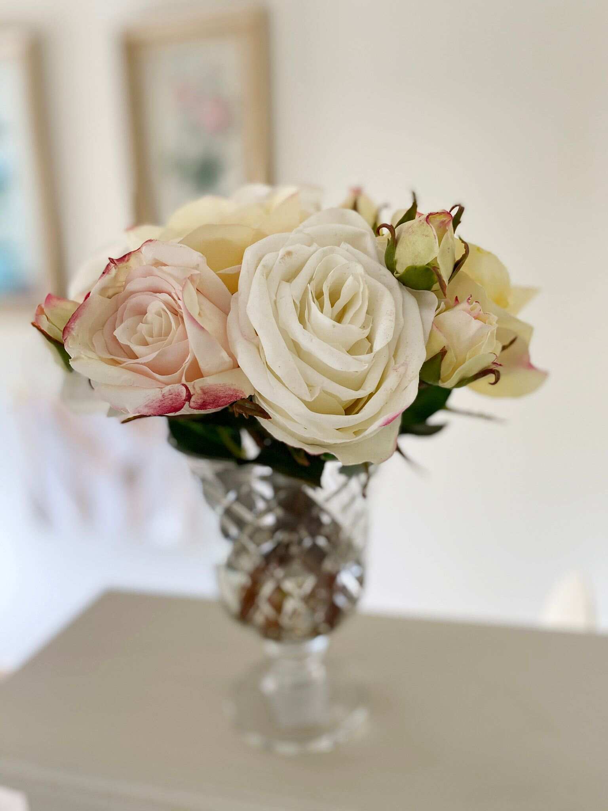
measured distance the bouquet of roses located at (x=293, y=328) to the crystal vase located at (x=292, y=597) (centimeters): 19.7
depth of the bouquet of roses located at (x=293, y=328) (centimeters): 44.9
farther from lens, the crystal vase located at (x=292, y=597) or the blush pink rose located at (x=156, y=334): crystal vase
